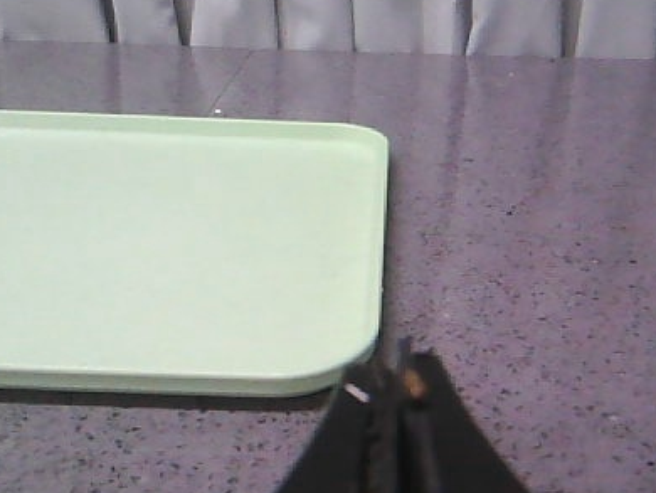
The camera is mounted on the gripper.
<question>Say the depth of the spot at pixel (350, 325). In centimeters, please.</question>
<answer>31.6</answer>
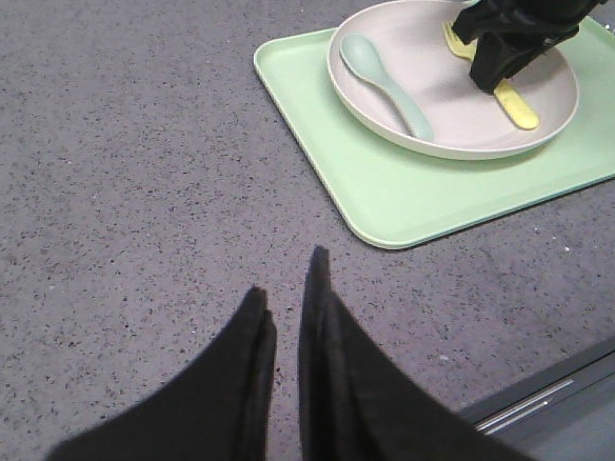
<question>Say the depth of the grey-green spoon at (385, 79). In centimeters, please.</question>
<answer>47.5</answer>
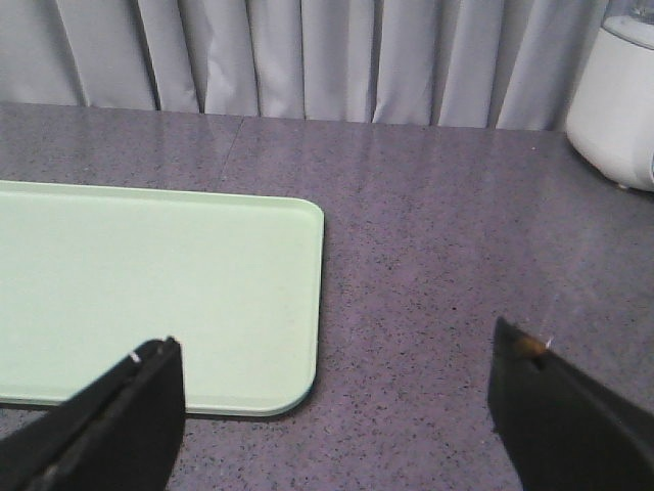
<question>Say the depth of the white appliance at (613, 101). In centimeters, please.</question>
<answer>57.8</answer>
